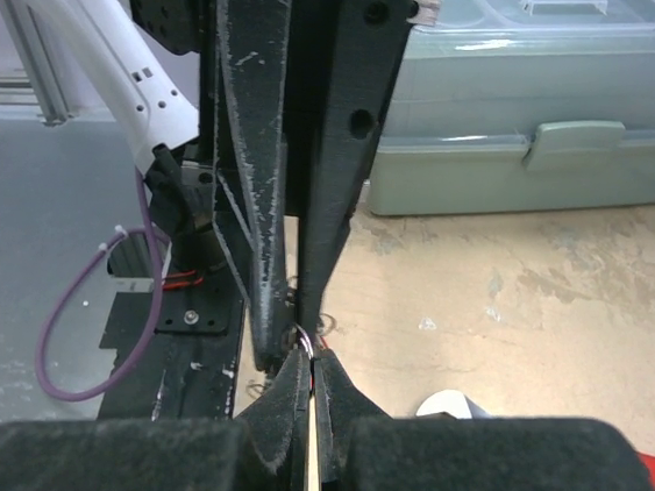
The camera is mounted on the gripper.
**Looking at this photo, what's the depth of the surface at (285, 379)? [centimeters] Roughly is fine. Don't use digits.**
Eleven centimetres

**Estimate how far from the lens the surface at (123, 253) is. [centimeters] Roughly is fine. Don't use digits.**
Fifty-four centimetres

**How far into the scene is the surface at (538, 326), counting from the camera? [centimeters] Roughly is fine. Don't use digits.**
Fifty centimetres

